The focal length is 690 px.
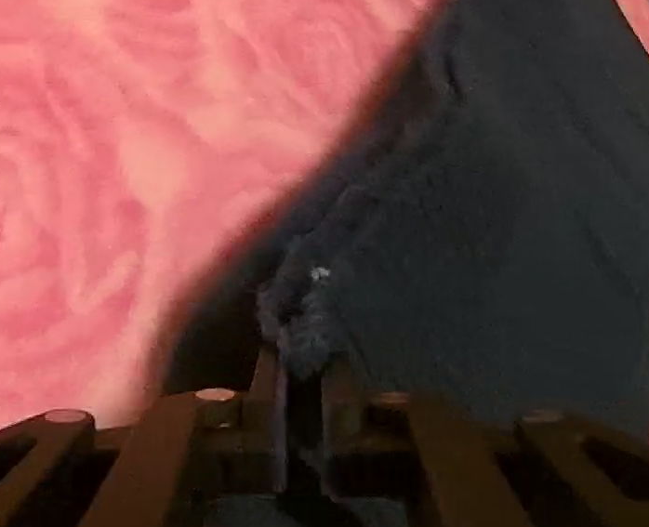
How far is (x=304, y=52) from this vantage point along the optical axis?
28.9 centimetres

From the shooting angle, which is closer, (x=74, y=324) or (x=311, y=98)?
(x=74, y=324)

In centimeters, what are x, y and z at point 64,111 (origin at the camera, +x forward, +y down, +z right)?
(20.9, -4.8, -8.4)

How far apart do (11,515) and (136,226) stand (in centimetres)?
15.9

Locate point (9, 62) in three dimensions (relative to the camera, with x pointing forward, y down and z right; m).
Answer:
(0.198, -0.062, -0.101)

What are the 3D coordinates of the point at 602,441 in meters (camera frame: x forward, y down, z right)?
(0.088, 0.025, 0.038)

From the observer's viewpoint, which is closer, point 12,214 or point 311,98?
point 12,214

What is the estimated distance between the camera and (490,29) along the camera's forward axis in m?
0.333

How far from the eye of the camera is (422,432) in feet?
0.312

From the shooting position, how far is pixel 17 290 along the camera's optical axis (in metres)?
0.187

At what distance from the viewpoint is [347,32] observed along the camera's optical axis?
0.310 m

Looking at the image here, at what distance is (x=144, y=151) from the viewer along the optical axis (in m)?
0.227

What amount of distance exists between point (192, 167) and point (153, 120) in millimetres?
22

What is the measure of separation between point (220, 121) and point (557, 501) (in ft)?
0.665

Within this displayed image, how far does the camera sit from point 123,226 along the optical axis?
8.48 inches

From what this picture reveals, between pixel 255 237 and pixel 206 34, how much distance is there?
0.082 m

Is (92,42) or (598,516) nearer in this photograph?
(598,516)

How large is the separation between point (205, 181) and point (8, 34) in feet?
0.283

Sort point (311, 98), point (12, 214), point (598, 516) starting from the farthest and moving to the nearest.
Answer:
point (311, 98), point (12, 214), point (598, 516)

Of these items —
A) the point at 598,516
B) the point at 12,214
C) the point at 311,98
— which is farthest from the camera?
the point at 311,98

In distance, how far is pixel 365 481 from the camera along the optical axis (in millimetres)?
102

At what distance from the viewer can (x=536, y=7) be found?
1.210 ft

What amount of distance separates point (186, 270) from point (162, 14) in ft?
0.321
